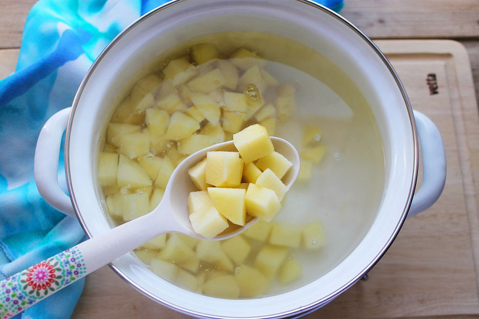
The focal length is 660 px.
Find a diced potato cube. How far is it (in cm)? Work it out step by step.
Pixel: (253, 143)
Endpoints: (233, 140), (273, 147)
Span in the image = sqrt((273 - 233)^2 + (147 - 140)^2) = 41 px
Real span ≈ 2.5 cm
Depth = focal length * real span / span in the image = 660 * 2.5 / 41 = 40.2 cm
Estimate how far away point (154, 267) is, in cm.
43.2
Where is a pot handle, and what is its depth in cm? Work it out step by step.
Pixel: (52, 163)
Endpoints: (50, 118), (54, 207)
Span in the image = sqrt((54 - 50)^2 + (207 - 118)^2) = 89 px
Real span ≈ 5.5 cm
Depth = focal length * real span / span in the image = 660 * 5.5 / 89 = 40.8 cm
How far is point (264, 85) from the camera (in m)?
0.48
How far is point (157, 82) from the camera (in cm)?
47.8
